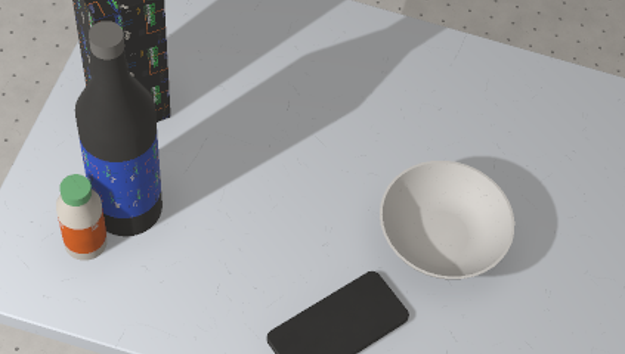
- Checking: how far is the bowl at (446, 220) from the bottle at (118, 137)? Measure in m.
- They're about 0.40 metres apart.
- How much is the distance from point (110, 183) to the phone at (337, 328)? Measure in m.
- Roughly 0.28 metres.
- Estimate the distance between the camera and the bowl at (446, 220). Measure in m.
- Close to 1.31 metres.
- Give the depth of the bottle at (118, 137) relative to the camera. Measure in m.
- 1.11 metres.
- Estimate the distance between the camera and the phone at (337, 328). Measure in m.
- I'd estimate 1.22 metres.
- Looking at this photo, what's the depth of point (410, 204)? Measure in m.
- It's 1.31 metres away.
